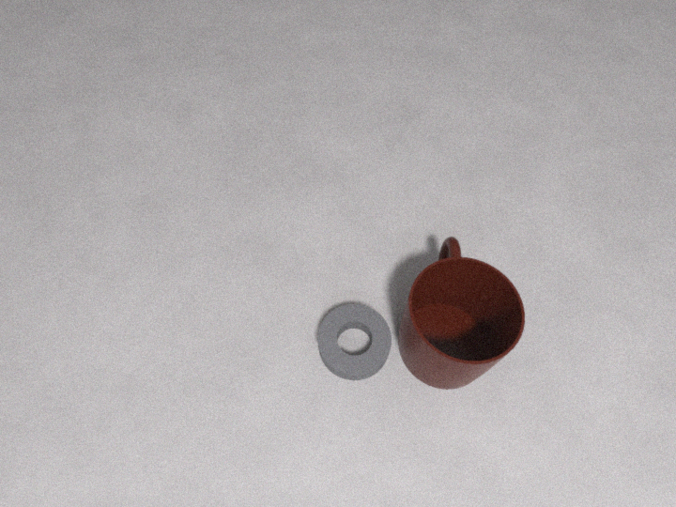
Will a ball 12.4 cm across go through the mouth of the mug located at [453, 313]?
No

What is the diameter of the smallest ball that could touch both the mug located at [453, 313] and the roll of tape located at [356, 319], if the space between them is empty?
0.7 cm

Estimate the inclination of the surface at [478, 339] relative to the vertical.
89 degrees

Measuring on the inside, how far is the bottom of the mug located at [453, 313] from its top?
8.7 cm

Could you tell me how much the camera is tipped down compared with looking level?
61 degrees

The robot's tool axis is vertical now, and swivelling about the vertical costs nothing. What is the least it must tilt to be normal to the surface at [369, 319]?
1 degree

